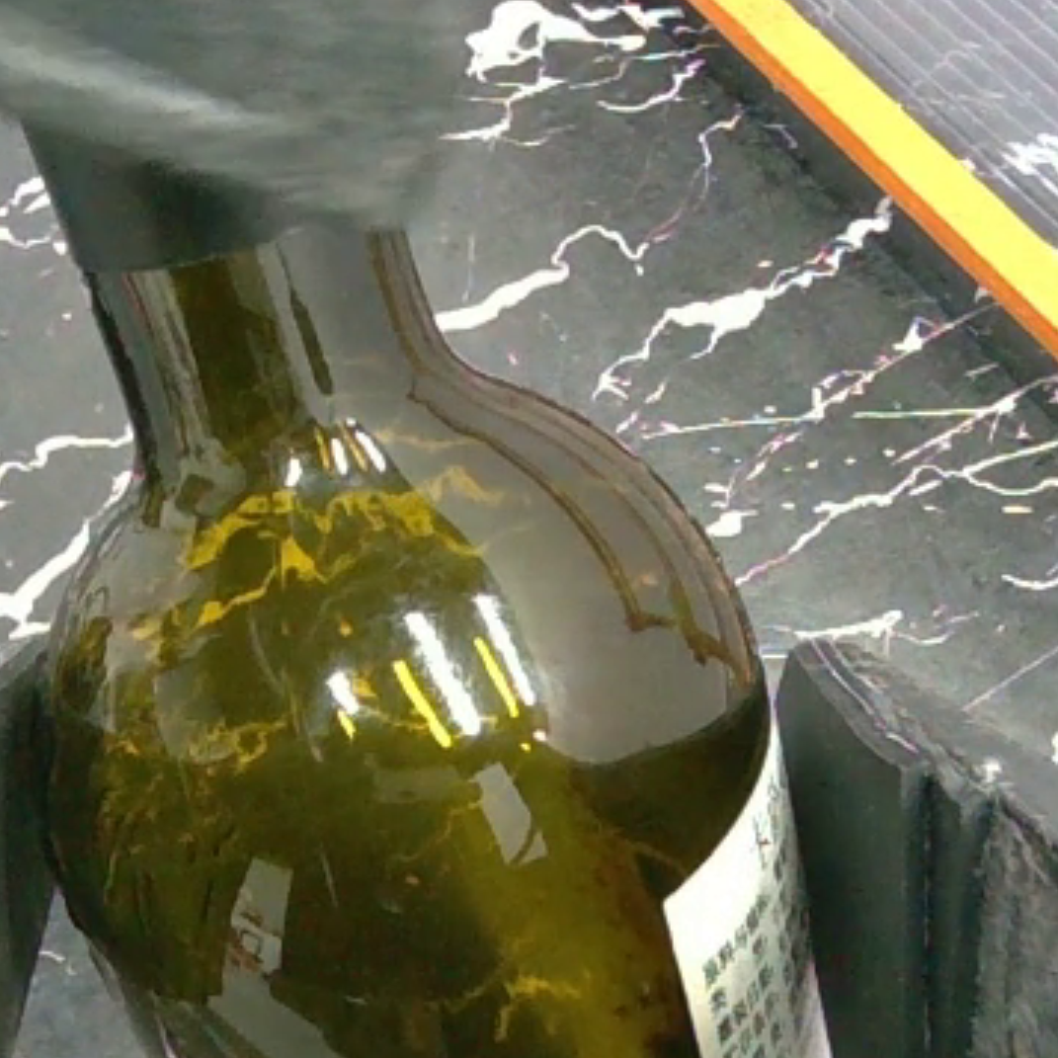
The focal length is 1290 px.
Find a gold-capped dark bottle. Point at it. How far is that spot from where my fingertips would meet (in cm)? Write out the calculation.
Where the fingertips would meet: pixel (441, 669), depth ≈ 14.9 cm
Gold-capped dark bottle: pixel (431, 887), depth ≈ 9.7 cm
Ahead = object depth − fingertip depth = 9.7 − 14.9 = -5.2 cm
Right of the fingertips ≈ 0.2 cm
Down from the fingertips ≈ 1.0 cm
Straight-line distance = √(ahead² + right² + down²) = √((-5.2)² + 0.2² + 1.0²) = 5.3 cm
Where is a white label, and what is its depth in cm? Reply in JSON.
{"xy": [730, 911], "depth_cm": 11.0}
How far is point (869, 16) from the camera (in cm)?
41.3
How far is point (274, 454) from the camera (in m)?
0.104
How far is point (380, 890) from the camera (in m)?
0.097
